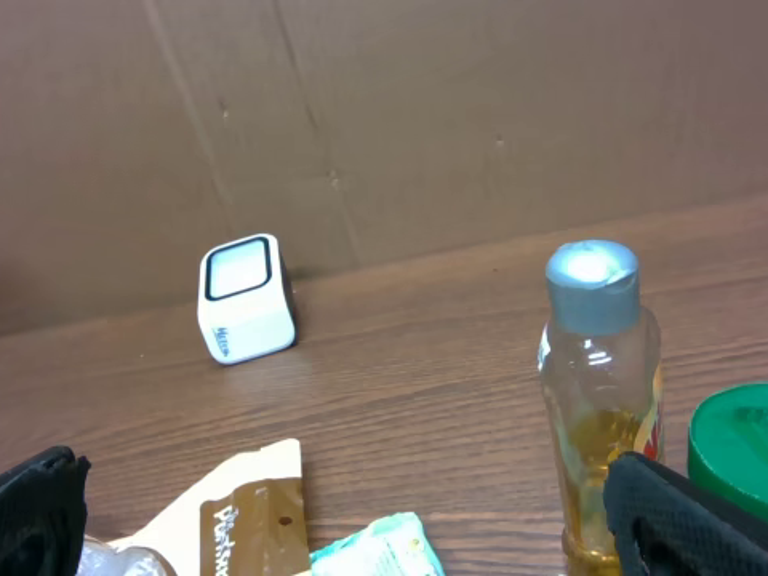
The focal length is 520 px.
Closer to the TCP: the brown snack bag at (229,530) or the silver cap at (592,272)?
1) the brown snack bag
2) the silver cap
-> 2)
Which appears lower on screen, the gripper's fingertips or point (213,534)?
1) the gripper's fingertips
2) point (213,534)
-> 2)
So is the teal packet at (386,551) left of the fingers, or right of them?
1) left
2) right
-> 2)
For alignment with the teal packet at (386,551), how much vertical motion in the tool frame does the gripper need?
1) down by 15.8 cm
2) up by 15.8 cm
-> 1)
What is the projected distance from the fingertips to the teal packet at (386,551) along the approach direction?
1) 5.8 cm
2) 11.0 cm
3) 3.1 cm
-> 2)
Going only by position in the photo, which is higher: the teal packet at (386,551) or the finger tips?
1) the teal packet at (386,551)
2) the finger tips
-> 2)
